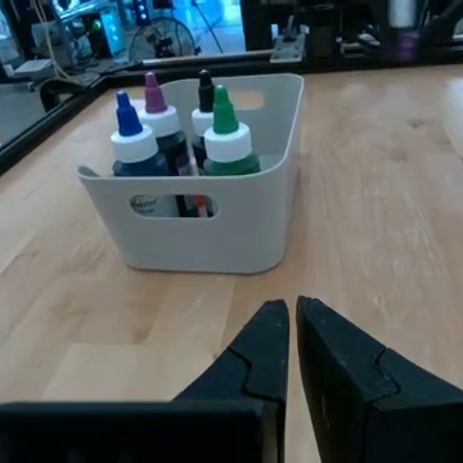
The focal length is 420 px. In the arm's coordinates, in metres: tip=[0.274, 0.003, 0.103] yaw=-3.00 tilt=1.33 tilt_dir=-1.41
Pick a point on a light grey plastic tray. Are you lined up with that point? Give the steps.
Light grey plastic tray: at (229, 243)
Where the gripper would land if lowered vertically: below the image
Gap right in the image ~ -0.029 m
Gap up in the image ~ 0.143 m
Image right, in the arm's axes = (cos(yaw), sin(yaw)) = (cos(-3.00), sin(-3.00)) = (-0.990, -0.141)
Image up, in the arm's axes = (-sin(yaw), cos(yaw)) = (0.141, -0.990)
Move = gap right * image right + gap up * image up = -0.029 * (-0.990, -0.141) + 0.143 * (0.141, -0.990) = (0.049, -0.137) m
New position = tip + move = (0.274, 0.003) + (0.049, -0.137) = (0.323, -0.134) m
Distance to move = sqrt(0.049**2 + (-0.137)**2) = 0.145 m
Lined up (within 0.02 m)? 0.145 >= 0.02, so no
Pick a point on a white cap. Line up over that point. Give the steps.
White cap: at (226, 147)
Where the gripper would land if lowered vertically: below the image
Gap right in the image ~ -0.024 m
Gap up in the image ~ 0.145 m
Image right, in the arm's axes = (cos(yaw), sin(yaw)) = (cos(-3.00), sin(-3.00)) = (-0.990, -0.141)
Image up, in the arm's axes = (-sin(yaw), cos(yaw)) = (0.141, -0.990)
Move = gap right * image right + gap up * image up = -0.024 * (-0.990, -0.141) + 0.145 * (0.141, -0.990) = (0.044, -0.140) m
New position = tip + move = (0.274, 0.003) + (0.044, -0.140) = (0.318, -0.137) m
Distance to move = sqrt(0.044**2 + (-0.140)**2) = 0.147 m
Lined up before moving (within 0.02 m)? 0.147 >= 0.02, so no
